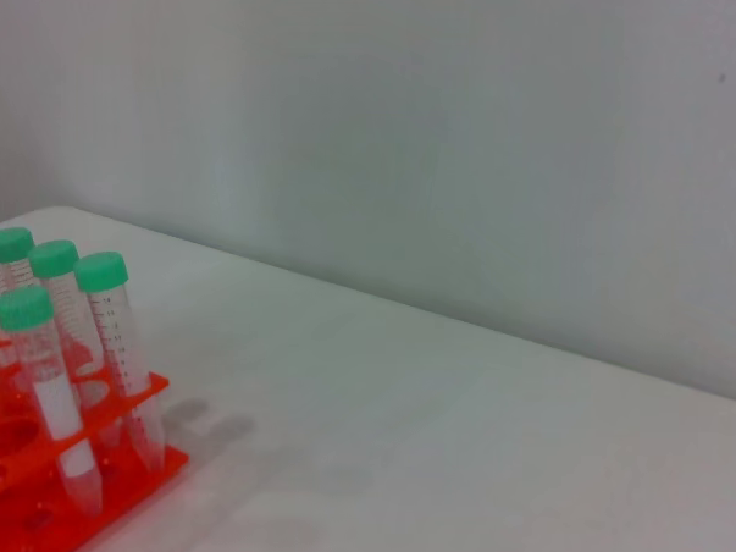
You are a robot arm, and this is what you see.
Is the point at (230, 125) nearer to the point the photo was taken from than the point at (557, 288)?
No.
closest to cam between the point at (302, 67) and the point at (604, 551)?
Out of the point at (302, 67) and the point at (604, 551), closest to the camera is the point at (604, 551).
Work out how far the point at (388, 103) is from the camera's viewpoint.
From where the picture was taken, the point at (388, 103) is about 0.48 meters away.
how far away is the point at (554, 249) from the point at (230, 125)
The distance from the point at (230, 125) to the point at (554, 249) is 0.27 meters.
Looking at this photo, what's the depth of the point at (554, 249)?
From the viewpoint of this photo, the point at (554, 249) is 0.46 meters away.
Estimate the distance from the camera to the point at (637, 285).
The point at (637, 285) sits 0.43 meters from the camera.
